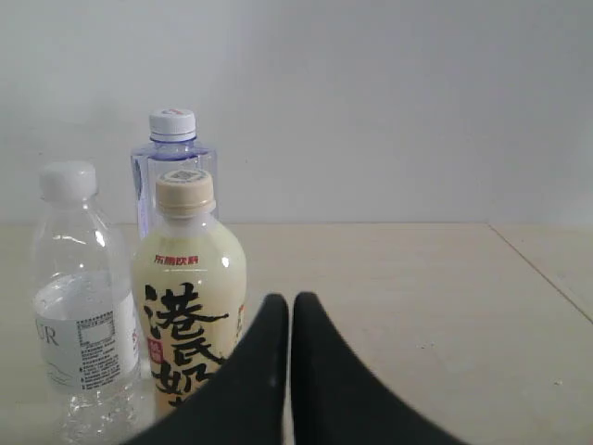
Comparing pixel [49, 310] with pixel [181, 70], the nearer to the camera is pixel [49, 310].
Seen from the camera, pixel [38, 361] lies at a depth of 40.5 cm.
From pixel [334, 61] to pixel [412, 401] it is 42.2 cm.
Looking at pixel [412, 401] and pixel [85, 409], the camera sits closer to pixel [85, 409].
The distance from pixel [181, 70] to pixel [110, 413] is 42.1 cm.
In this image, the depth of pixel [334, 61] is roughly 60.8 cm.
